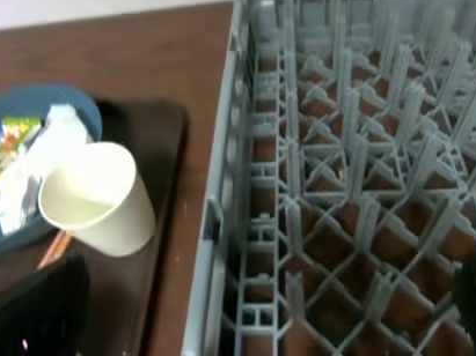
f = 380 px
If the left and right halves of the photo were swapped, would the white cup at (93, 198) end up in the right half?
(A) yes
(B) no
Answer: (A)
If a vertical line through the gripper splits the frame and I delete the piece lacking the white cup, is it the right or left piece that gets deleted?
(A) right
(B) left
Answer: (A)
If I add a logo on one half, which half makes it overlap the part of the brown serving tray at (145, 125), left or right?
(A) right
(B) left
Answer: (B)
